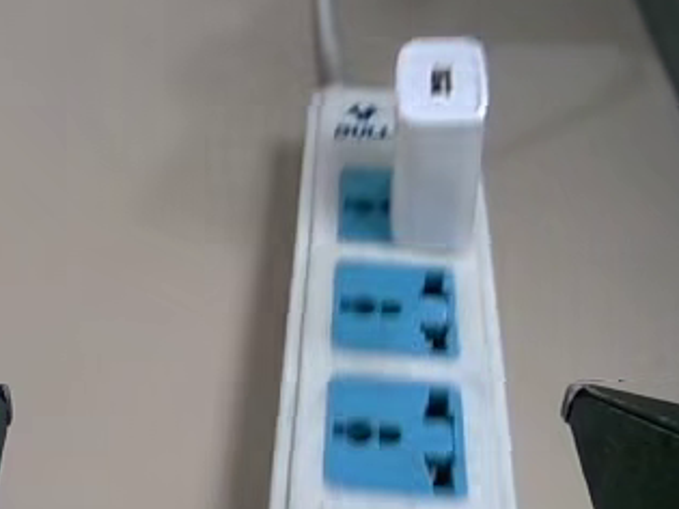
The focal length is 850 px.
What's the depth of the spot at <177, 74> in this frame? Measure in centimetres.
Looks like 36.2 centimetres.
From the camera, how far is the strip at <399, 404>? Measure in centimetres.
I'd say 21.4 centimetres.
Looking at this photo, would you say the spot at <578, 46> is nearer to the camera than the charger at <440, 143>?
no
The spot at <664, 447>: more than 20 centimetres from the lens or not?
no
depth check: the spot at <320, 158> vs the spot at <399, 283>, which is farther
The spot at <320, 158> is further.
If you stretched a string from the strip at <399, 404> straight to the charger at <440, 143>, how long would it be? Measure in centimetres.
6.7 centimetres
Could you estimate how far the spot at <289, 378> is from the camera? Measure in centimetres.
Close to 22.1 centimetres.
